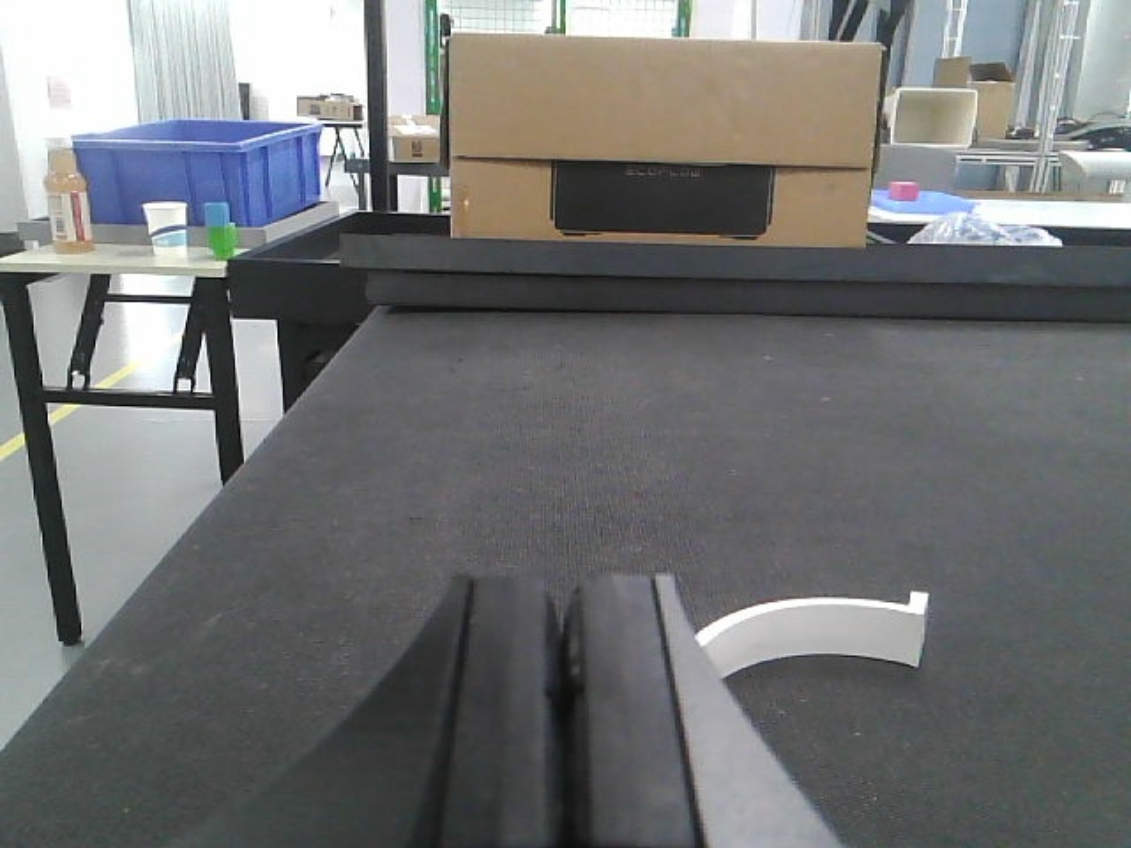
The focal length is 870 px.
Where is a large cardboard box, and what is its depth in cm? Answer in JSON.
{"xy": [663, 106], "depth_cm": 90.4}
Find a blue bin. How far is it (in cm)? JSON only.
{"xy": [193, 166], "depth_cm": 139.3}
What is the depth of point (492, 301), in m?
0.935
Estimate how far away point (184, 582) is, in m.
0.430
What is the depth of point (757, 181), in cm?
92.6
